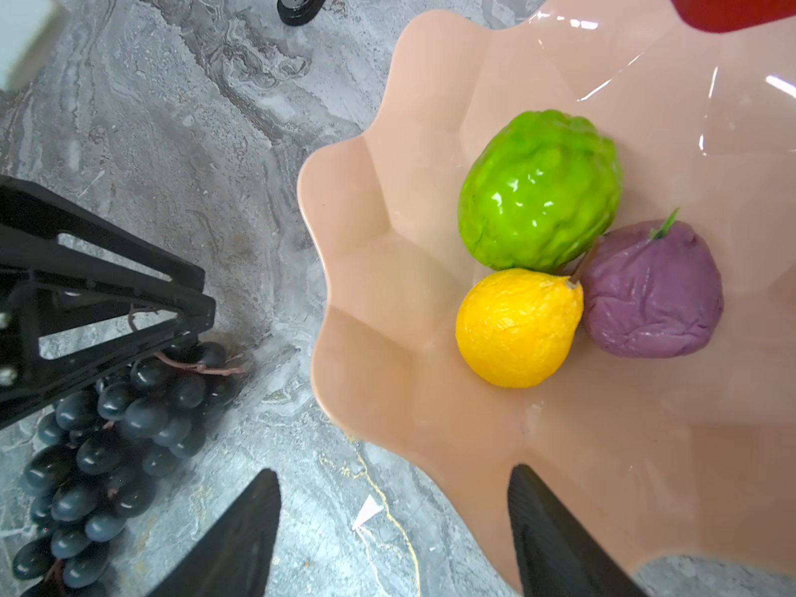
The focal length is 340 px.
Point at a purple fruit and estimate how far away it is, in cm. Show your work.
Pixel: (652, 280)
Endpoints: (650, 221), (654, 357)
Size in the image = √((654 - 650)² + (357 - 221)²) = 136 px
True size ≈ 5.3 cm
Depth = focal length · true size / size in the image = 340 · 5.3 / 136 = 13.2 cm
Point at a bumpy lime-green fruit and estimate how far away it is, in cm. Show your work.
Pixel: (541, 186)
Endpoints: (485, 148), (592, 242)
Size in the image = √((592 - 485)² + (242 - 148)²) = 142 px
True size ≈ 6.1 cm
Depth = focal length · true size / size in the image = 340 · 6.1 / 142 = 14.6 cm
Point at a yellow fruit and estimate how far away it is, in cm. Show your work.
Pixel: (518, 316)
Endpoints: (506, 387), (528, 271)
Size in the image = √((528 - 506)² + (387 - 271)²) = 118 px
True size ≈ 5.0 cm
Depth = focal length · true size / size in the image = 340 · 5.0 / 118 = 14.4 cm
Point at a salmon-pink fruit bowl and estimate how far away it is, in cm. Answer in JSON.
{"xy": [722, 453], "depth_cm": 13.1}
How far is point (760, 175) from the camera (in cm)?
15.4
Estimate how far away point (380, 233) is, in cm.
18.6
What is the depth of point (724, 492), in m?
0.12
